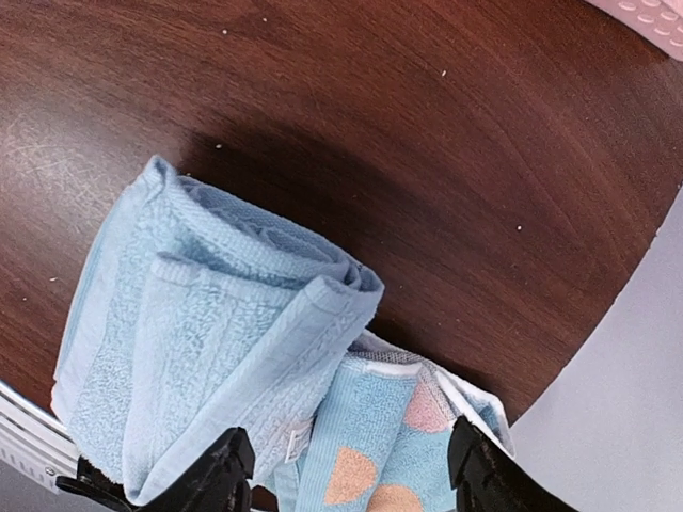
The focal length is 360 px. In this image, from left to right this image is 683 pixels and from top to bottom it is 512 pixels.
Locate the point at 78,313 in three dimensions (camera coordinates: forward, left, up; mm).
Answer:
(123, 114, -25)

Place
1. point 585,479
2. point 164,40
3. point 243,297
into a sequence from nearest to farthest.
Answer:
point 243,297, point 164,40, point 585,479

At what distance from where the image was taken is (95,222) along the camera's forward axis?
14.0 centimetres

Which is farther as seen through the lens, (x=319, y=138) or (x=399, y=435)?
(x=399, y=435)

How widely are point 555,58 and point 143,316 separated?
0.660 ft

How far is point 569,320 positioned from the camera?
7.35 inches

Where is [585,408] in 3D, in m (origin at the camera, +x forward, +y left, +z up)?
(0.184, -0.155, -0.100)

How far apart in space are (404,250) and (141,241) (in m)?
0.108

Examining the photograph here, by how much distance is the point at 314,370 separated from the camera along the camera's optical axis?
123 millimetres

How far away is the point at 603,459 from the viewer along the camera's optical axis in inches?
6.05

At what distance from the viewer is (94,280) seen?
11.6 centimetres

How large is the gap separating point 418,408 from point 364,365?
4.5 cm

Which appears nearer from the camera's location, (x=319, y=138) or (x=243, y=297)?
(x=243, y=297)

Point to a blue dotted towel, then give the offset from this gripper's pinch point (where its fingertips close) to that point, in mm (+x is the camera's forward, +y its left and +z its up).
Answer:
[363,449], offset (62, -6, -38)

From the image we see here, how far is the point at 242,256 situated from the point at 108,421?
0.108 m

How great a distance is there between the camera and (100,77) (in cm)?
11.9

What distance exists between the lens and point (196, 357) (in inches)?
4.04

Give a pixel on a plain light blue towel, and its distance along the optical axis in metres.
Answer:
[215,321], 0.099 metres

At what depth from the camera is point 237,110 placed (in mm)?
133
